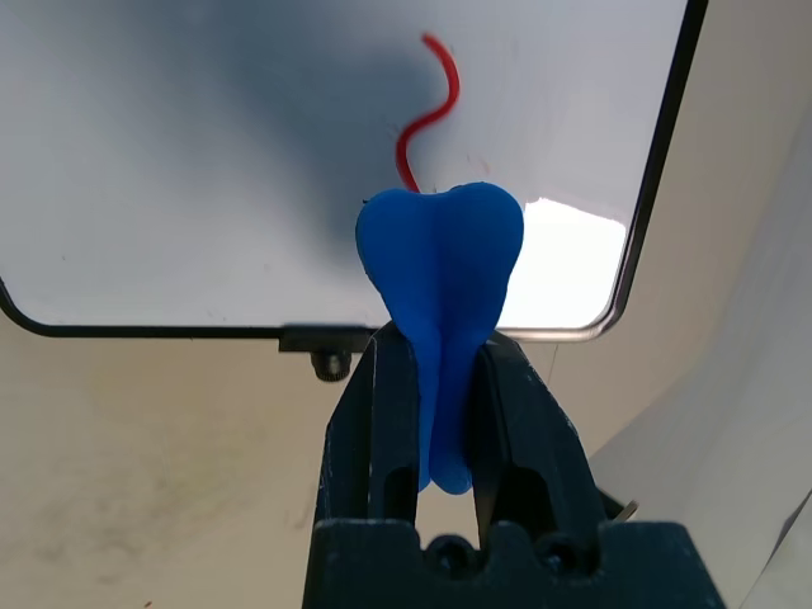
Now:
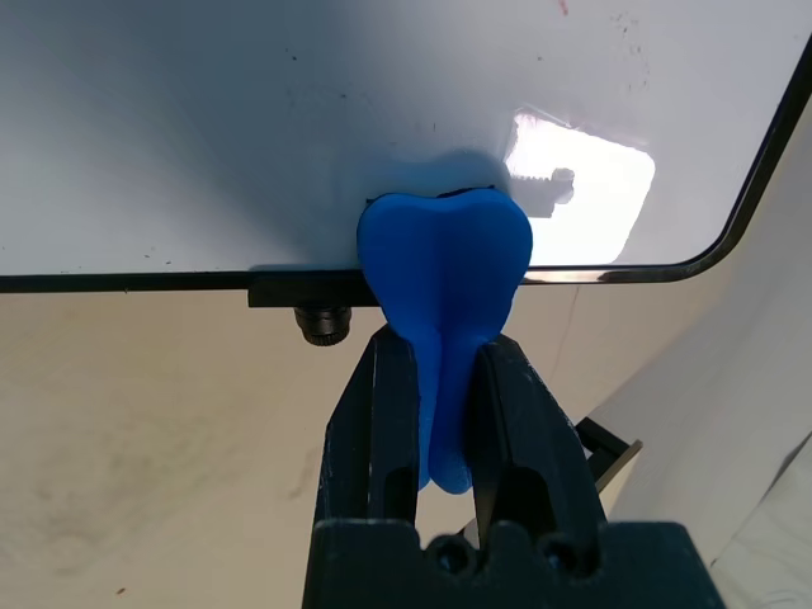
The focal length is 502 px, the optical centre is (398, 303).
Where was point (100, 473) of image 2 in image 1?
[145, 494]
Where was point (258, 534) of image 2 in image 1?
[260, 562]
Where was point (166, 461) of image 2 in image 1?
[195, 487]
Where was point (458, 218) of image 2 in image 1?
moved
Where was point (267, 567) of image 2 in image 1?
[266, 596]
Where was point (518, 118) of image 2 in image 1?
hidden
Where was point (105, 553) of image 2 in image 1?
[139, 566]
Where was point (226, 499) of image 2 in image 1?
[237, 525]
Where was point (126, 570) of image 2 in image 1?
[152, 584]
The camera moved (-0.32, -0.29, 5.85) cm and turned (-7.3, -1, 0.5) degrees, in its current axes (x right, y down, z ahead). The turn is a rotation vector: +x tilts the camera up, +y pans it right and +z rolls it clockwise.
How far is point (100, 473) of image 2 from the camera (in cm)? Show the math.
In image 1: (145, 494)
Lens distortion: small
With the camera's turn undone = (145, 494) rotated by (7.3, 1, -0.5) degrees = (167, 425)
Disparity in x = 167 - 100 = 67 px
Pixels from centre = 167 - 398 = -231 px
Depth = (focal length * move right - pixels from centre * move ahead) / disparity = (502 * (-0.32) - (-231) * 5.85) / 67 = (-160.64 - (-1351.35)) / 67 = 1190.71 / 67 = 17.8 cm
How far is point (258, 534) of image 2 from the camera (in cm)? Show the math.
In image 1: (260, 562)
Lens distortion: small
With the camera's turn undone = (260, 562) rotated by (7.3, 1, -0.5) degrees = (278, 486)
Disparity in y = 486 - 534 = -48 px
Pixels from centre = 486 - 303 = 183 px
Depth = (focal length * move down - pixels from centre * move ahead) / disparity = (502 * (-0.29) - 183 * 5.85) / (-48) = (-145.58 - 1070.55) / (-48) = -1216.13 / (-48) = 25.3 cm
